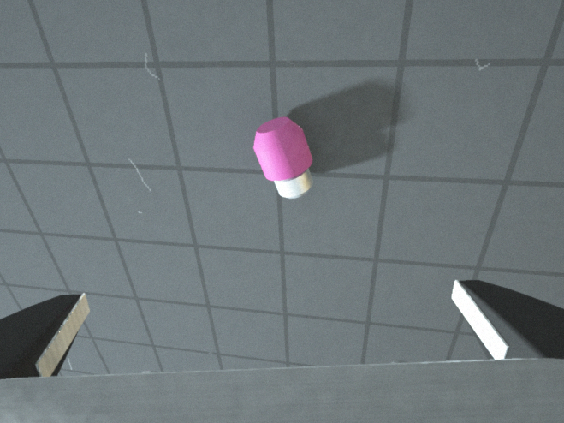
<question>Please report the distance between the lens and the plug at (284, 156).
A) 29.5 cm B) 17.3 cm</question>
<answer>B</answer>
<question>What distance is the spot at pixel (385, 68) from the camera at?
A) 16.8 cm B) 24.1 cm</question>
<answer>A</answer>
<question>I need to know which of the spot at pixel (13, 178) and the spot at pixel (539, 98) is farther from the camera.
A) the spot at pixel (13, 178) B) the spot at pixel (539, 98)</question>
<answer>A</answer>
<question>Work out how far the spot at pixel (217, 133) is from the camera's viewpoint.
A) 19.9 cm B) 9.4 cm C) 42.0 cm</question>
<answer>A</answer>
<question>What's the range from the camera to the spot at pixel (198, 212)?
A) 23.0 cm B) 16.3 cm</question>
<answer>A</answer>
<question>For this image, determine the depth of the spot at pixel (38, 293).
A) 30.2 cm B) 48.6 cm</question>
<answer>A</answer>
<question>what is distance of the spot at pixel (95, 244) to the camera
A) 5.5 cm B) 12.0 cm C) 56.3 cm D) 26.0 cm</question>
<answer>D</answer>
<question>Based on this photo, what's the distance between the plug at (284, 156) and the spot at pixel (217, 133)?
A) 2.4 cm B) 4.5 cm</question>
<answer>B</answer>
